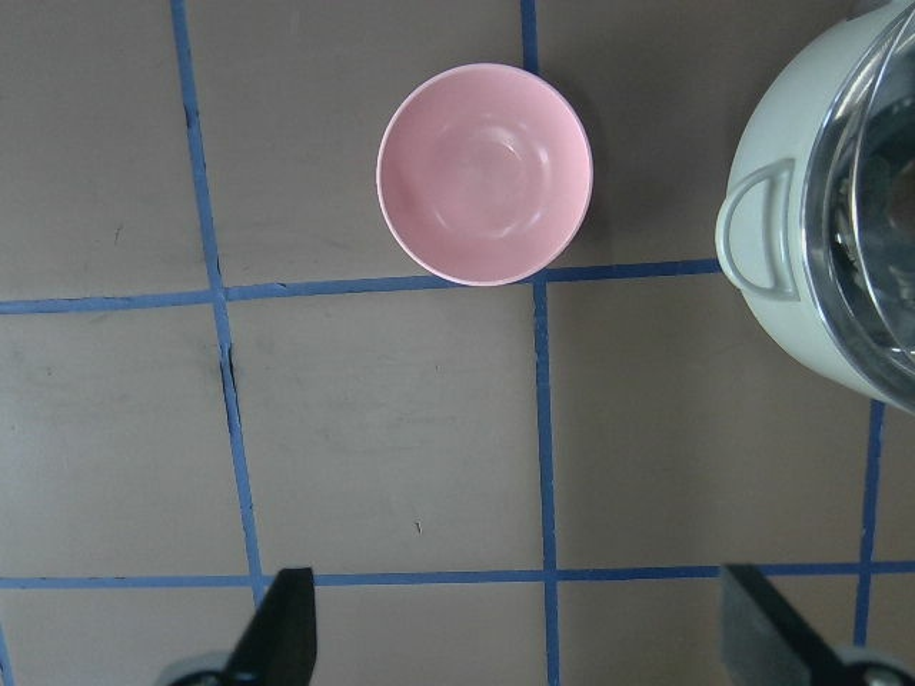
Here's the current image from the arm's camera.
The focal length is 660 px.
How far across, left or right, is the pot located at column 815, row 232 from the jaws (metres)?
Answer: I need to move sideways to line up with the pot located at column 815, row 232, and the move is 0.167 metres right.
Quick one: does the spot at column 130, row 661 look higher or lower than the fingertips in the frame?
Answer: In the frame, the spot at column 130, row 661 appears lower than the fingertips.
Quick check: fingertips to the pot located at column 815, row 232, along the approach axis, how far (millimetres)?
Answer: Moving straight along its axis, the tool tip reaches the level of the pot located at column 815, row 232 after 185 millimetres.
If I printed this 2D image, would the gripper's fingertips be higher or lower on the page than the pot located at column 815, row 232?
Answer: In the 2D image, the gripper's fingertips appear lower than the pot located at column 815, row 232.
